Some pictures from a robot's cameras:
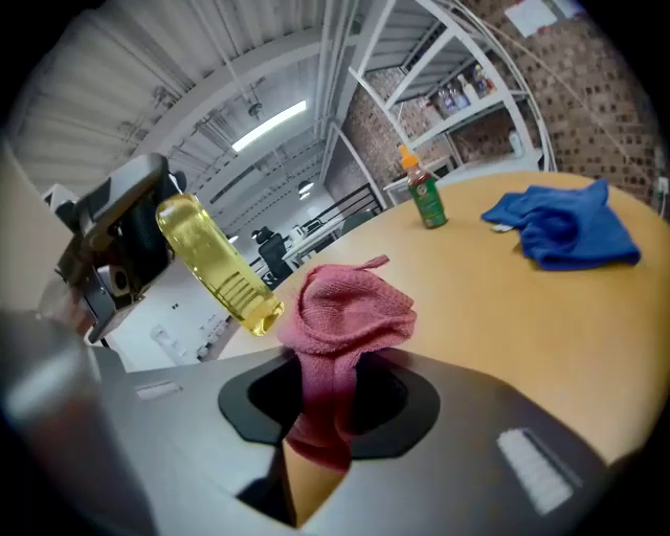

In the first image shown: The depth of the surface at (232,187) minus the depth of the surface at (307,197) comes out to -175cm.
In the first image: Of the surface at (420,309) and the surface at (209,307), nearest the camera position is the surface at (420,309).
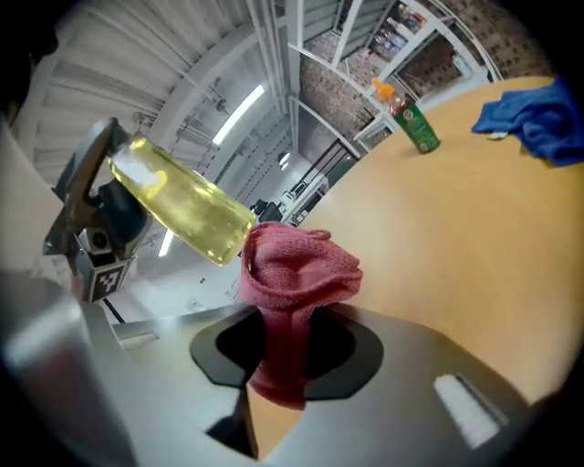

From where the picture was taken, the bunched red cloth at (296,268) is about 9cm away.
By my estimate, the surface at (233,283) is 456cm from the camera.
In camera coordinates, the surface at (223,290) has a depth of 405cm.
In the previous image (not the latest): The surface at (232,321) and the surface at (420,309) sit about 520cm from each other.
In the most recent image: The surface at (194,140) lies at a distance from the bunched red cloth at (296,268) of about 316cm.
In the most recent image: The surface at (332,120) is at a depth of 259cm.
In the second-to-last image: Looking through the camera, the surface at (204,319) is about 358cm away.
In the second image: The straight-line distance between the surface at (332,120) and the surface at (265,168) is 286cm.
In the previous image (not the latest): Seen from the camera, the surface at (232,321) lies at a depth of 404cm.
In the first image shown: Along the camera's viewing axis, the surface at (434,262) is 21cm out.
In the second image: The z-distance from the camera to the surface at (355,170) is 55cm.
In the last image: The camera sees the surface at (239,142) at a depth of 281cm.
